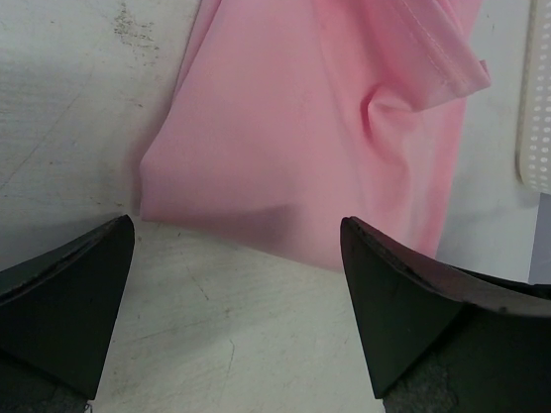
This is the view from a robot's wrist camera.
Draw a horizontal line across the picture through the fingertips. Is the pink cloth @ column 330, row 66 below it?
no
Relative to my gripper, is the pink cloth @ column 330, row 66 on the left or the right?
right
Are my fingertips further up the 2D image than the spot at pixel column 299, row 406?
yes
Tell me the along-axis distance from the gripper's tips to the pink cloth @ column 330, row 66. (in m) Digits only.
0.097
